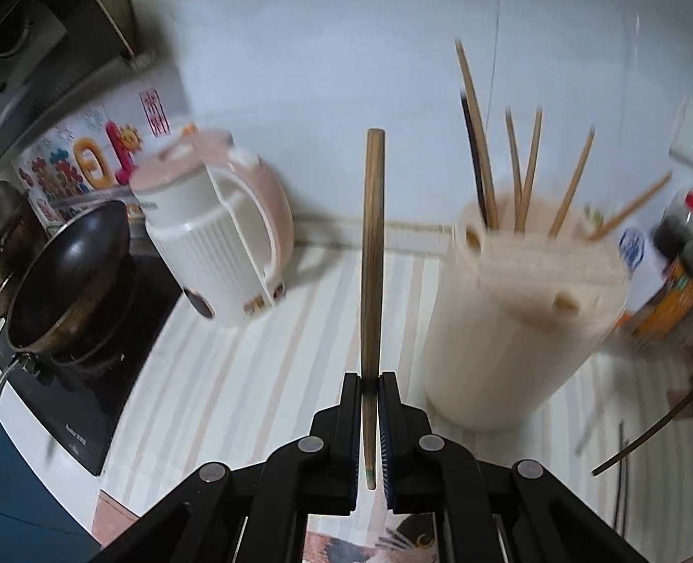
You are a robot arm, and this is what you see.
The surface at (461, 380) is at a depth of 24.4 cm.
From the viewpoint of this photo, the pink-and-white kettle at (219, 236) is 32.5 cm away.
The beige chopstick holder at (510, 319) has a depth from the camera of 16.5 cm.
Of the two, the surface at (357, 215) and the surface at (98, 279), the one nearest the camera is the surface at (98, 279).
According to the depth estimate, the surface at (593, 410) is 28.1 cm from the camera.
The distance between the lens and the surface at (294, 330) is 40.9 cm.
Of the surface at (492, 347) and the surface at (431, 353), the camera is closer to the surface at (492, 347).
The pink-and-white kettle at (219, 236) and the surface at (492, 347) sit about 28.4 cm from each other.
